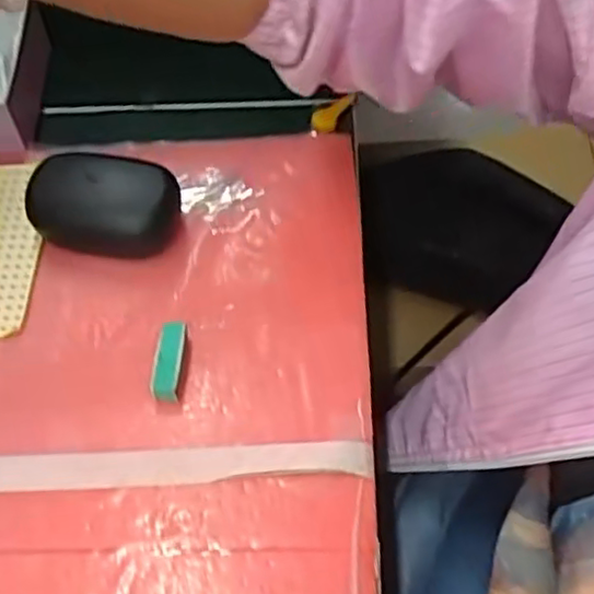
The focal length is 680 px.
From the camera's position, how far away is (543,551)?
0.283 metres

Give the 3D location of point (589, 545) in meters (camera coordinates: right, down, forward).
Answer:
(0.097, 0.083, 0.222)

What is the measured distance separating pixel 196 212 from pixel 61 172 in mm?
79

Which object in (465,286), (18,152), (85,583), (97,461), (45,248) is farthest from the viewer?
(465,286)

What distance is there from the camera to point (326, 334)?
383mm

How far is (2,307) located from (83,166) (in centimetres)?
9.1

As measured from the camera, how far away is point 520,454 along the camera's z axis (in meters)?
0.277

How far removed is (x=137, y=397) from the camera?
1.156 ft

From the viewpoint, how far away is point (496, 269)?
618 mm

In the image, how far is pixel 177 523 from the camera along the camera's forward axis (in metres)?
0.315

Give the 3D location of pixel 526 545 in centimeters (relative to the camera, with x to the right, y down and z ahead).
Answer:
(10.0, 10.9, 28.8)

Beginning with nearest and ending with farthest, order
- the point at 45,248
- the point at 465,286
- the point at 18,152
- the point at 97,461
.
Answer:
the point at 97,461
the point at 45,248
the point at 18,152
the point at 465,286

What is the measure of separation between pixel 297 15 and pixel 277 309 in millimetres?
144

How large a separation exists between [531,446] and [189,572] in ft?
0.531

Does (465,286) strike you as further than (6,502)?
Yes

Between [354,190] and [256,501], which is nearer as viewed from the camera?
[256,501]

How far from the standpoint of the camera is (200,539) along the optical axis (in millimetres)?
311

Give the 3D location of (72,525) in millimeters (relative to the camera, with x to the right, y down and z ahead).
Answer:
(-110, 112, 313)

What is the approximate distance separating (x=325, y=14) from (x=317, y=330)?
14.9 cm

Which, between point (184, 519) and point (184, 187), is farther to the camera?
point (184, 187)

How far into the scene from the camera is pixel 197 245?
411 millimetres

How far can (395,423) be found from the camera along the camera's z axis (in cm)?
43.0

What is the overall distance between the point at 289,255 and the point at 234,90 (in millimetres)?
134
